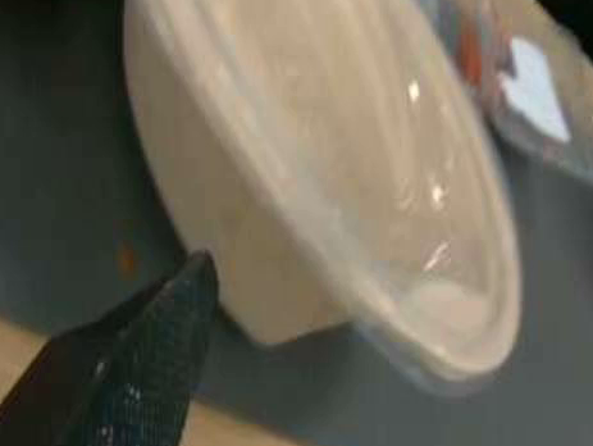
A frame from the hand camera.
The range from the camera to the bowl near (305, 98) is 237 mm.
Of pixel (573, 281) and pixel (64, 247), nearest the camera position is pixel (64, 247).
Between pixel (122, 133) and pixel (62, 282), the one that comes first in depth is pixel (62, 282).
The image puts pixel (573, 149) at a depth of 409 mm.
Measured from the camera, the farther of pixel (488, 424) and pixel (36, 132) is pixel (488, 424).
